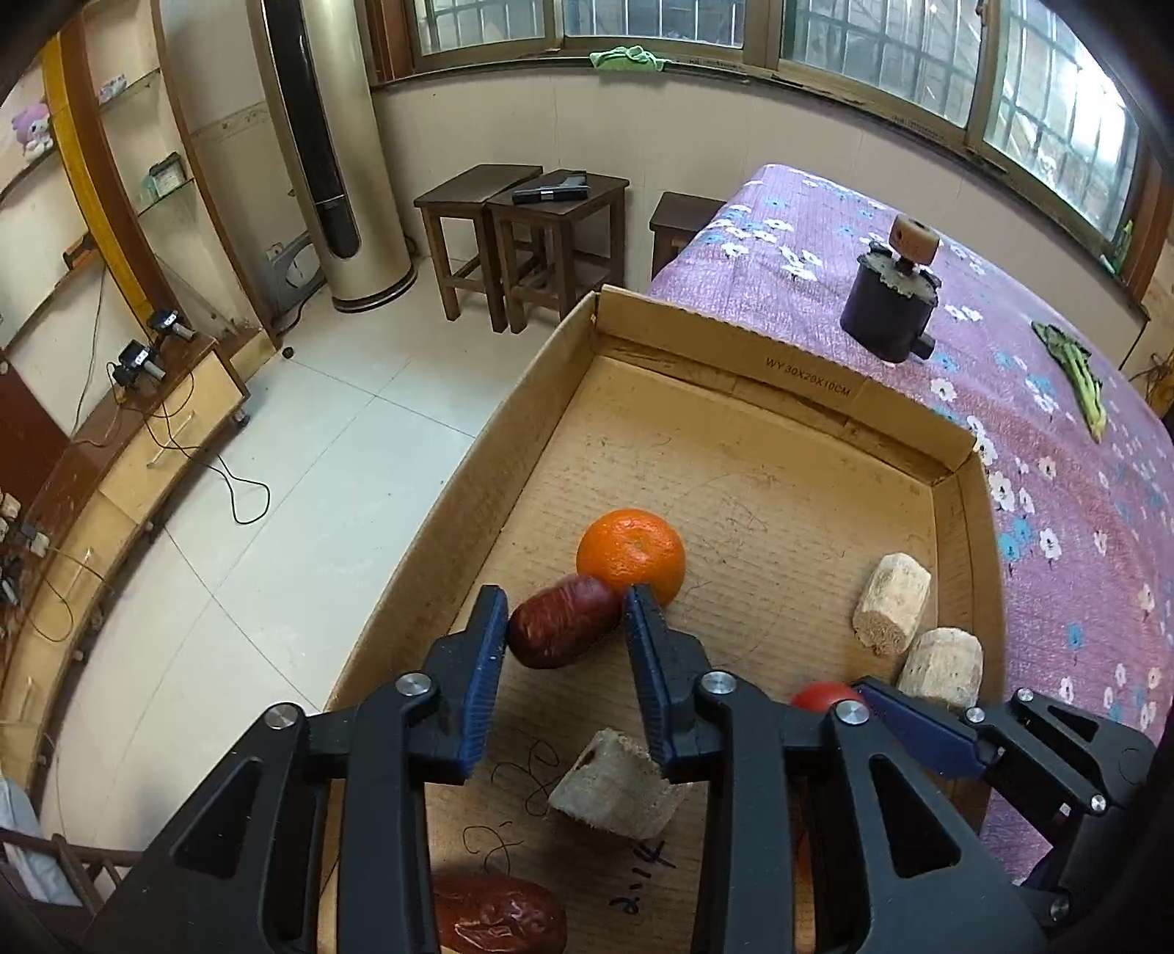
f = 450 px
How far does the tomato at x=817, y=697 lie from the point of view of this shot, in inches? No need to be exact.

Around 4 in.

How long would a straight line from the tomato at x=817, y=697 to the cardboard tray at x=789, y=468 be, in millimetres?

My estimate is 102 mm.

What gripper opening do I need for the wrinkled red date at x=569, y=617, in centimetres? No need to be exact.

I'd say 2 cm.

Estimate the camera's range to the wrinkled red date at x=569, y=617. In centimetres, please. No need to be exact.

It's 11 cm away.

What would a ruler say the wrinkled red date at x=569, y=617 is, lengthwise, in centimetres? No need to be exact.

around 3 cm

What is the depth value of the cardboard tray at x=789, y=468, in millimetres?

The depth is 178 mm.

